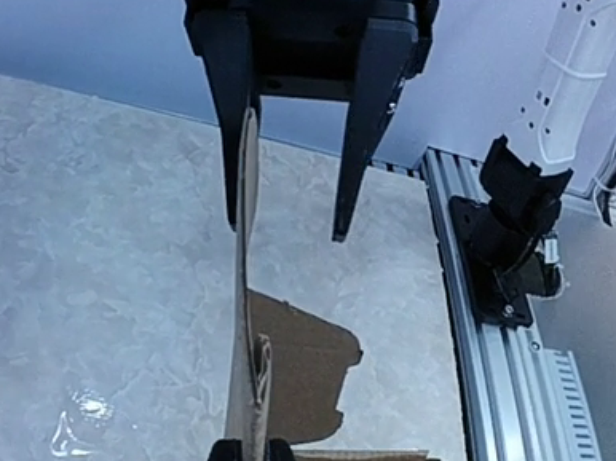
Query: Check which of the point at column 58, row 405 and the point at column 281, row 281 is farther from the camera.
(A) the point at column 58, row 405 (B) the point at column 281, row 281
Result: (B)
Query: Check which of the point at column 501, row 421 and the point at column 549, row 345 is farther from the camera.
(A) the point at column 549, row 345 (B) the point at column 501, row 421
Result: (A)
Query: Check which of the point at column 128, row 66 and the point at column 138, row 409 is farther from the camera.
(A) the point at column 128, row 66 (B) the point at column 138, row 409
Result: (A)
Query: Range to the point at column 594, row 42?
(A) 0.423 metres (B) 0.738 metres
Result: (A)
